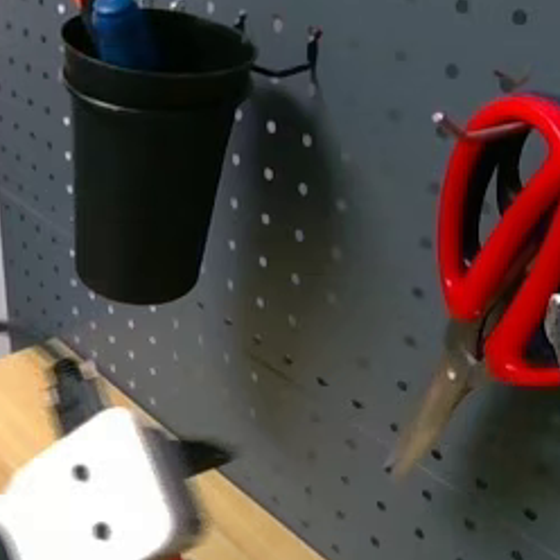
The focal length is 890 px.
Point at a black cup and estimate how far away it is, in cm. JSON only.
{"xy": [150, 129], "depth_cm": 36.0}
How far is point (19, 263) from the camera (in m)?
0.734
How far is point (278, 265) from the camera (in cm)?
46.5
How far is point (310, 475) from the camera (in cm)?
49.9
